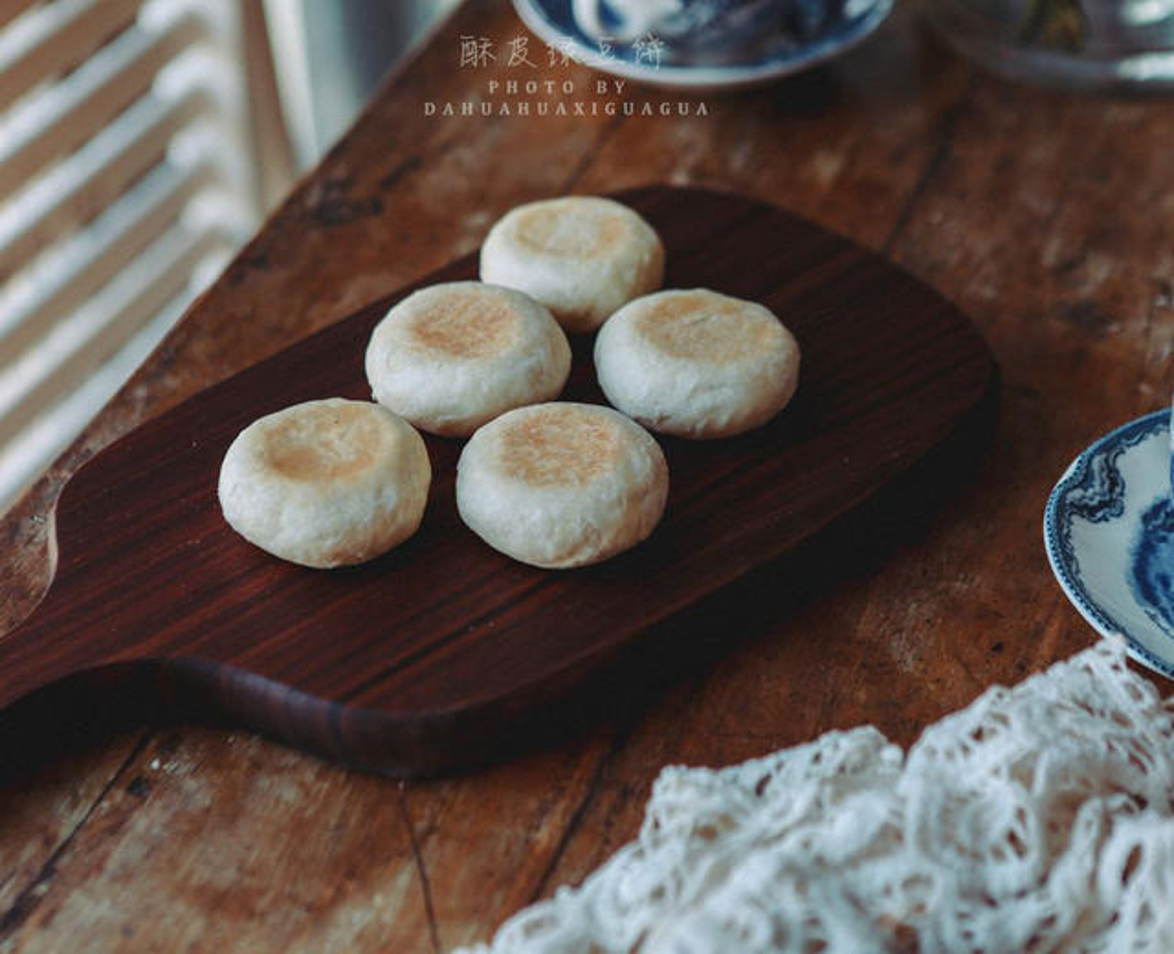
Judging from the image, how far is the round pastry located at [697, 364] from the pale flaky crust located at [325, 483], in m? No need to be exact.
0.11 metres

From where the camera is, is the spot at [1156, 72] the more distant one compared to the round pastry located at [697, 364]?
yes

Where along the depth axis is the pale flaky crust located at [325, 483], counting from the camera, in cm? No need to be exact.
56 centimetres

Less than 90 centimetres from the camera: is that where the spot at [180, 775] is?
yes

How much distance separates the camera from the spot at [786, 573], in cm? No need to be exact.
57 centimetres

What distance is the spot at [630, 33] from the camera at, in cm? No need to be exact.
77 centimetres

